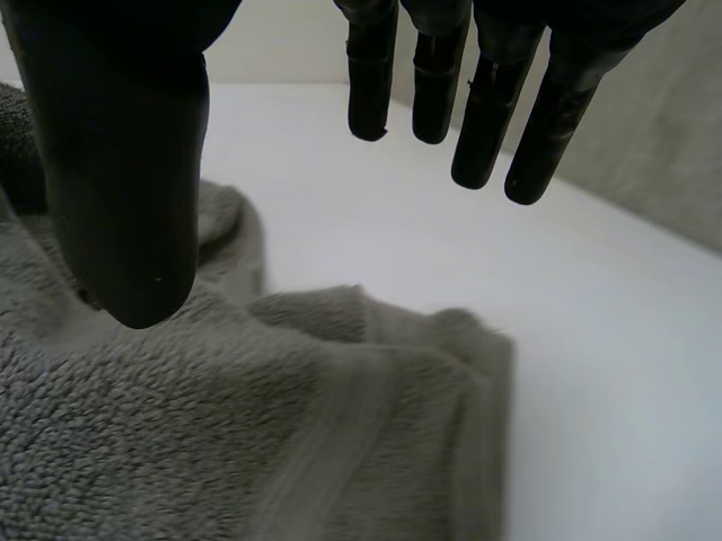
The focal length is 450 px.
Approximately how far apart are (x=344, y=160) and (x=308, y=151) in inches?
2.03

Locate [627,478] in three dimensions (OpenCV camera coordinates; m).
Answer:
(0.158, 0.124, 0.257)

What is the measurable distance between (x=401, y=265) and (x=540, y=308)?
130 mm

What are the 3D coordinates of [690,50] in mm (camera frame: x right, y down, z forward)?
(373, -242, 492)

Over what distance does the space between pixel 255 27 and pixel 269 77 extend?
0.089 m

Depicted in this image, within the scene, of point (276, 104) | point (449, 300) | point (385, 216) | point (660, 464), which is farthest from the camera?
point (276, 104)

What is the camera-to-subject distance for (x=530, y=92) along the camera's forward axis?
2.121 feet

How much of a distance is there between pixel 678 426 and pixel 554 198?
1.141 ft

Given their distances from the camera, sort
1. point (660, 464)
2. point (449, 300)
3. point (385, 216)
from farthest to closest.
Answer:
point (385, 216) → point (449, 300) → point (660, 464)

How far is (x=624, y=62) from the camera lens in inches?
21.43

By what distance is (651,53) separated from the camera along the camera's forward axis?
1.708ft

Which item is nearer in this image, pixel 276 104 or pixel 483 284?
pixel 483 284

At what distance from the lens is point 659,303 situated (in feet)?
1.375

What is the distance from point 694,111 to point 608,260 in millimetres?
210

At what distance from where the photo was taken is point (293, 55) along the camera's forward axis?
0.829 metres

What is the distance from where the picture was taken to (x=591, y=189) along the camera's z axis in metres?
0.609

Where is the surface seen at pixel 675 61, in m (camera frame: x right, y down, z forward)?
(0.365, -0.236, 0.505)

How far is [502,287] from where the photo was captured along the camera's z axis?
1.347 ft

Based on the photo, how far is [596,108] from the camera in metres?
0.582

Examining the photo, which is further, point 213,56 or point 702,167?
point 213,56

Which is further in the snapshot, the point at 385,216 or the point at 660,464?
the point at 385,216

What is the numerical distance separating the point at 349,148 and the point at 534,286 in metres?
0.317

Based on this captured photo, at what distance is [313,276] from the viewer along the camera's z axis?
0.379 metres
